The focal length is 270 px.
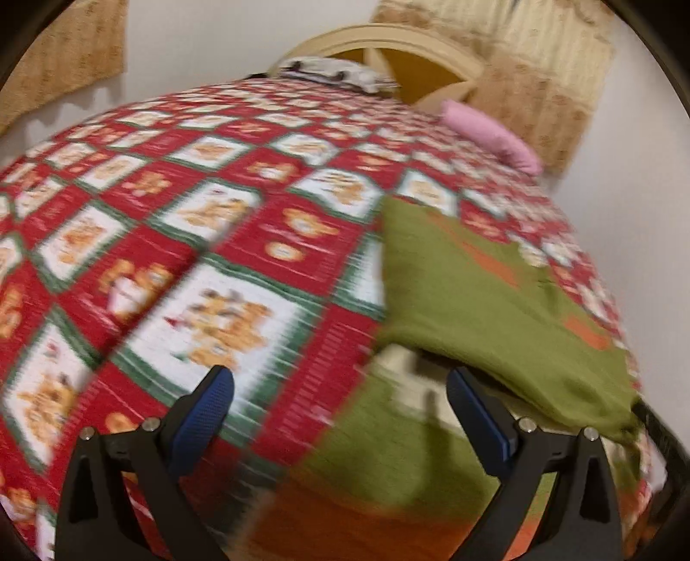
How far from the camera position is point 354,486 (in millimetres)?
86

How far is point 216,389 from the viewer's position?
0.294 ft

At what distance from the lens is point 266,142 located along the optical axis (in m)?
0.304

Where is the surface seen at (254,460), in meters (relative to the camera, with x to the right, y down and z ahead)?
(-0.034, 0.068, 0.089)

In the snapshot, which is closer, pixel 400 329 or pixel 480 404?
pixel 480 404

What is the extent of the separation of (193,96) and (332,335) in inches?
31.19

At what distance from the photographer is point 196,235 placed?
168 millimetres

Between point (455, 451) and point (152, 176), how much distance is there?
33.8 centimetres

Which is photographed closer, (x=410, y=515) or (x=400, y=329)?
(x=410, y=515)

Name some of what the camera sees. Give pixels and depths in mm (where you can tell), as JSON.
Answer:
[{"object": "patterned grey-white pillow", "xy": [327, 71], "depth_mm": 996}, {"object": "cream arched wooden headboard", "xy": [388, 36]}]

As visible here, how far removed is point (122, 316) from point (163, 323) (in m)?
0.029

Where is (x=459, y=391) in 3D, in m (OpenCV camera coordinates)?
(0.051, 0.041, 0.098)

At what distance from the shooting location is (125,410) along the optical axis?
0.083 m

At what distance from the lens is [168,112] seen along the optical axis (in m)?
0.370

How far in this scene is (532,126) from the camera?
1009mm

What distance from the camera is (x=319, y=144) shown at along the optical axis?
340mm

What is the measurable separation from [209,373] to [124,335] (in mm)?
66

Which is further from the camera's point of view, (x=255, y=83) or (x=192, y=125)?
(x=255, y=83)
